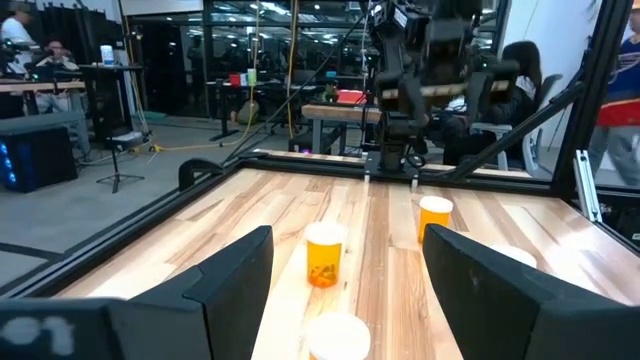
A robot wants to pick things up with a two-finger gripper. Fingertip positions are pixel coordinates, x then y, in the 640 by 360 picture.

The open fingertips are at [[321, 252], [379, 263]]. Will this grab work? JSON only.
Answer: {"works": false, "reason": "finger_hits_object"}

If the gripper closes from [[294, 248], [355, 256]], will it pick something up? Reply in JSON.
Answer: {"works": true}

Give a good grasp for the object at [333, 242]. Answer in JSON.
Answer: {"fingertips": [[297, 251], [352, 255]]}

